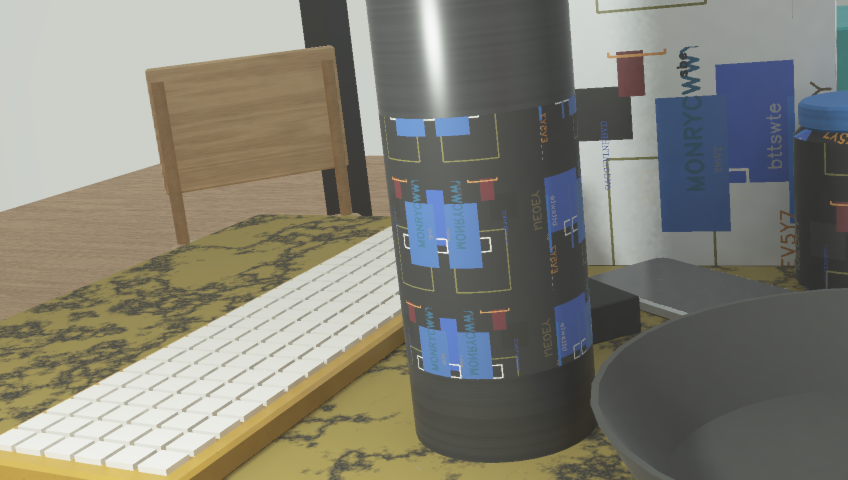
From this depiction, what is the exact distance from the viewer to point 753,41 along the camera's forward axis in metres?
0.67

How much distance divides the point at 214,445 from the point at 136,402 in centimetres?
7.5

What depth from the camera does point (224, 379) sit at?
0.56 metres

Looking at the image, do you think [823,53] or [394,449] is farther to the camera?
[823,53]

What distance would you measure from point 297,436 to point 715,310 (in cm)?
21.1

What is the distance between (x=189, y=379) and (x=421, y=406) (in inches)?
5.76

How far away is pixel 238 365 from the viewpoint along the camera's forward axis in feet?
1.91

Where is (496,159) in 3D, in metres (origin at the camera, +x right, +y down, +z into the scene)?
(0.030, -0.033, 0.439)

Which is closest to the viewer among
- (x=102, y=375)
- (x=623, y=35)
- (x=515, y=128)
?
(x=515, y=128)

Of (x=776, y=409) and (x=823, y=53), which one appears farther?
(x=823, y=53)

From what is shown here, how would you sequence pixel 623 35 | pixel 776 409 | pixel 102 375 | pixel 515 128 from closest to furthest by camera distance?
1. pixel 515 128
2. pixel 776 409
3. pixel 102 375
4. pixel 623 35

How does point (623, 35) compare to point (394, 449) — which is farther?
point (623, 35)

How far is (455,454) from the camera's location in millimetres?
480

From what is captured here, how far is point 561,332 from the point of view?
1.531 ft

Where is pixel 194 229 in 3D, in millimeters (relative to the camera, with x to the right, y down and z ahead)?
(-1009, -46, 4680)

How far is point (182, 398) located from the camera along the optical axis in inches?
21.36

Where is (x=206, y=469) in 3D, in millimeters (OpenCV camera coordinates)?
(-97, 102, 472)

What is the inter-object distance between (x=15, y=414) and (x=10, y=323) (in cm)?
19.4

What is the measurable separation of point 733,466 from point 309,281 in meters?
0.37

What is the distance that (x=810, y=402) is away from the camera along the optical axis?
49.0 centimetres

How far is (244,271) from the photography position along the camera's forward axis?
0.84 metres

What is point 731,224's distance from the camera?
2.330 feet

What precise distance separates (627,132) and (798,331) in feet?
0.80
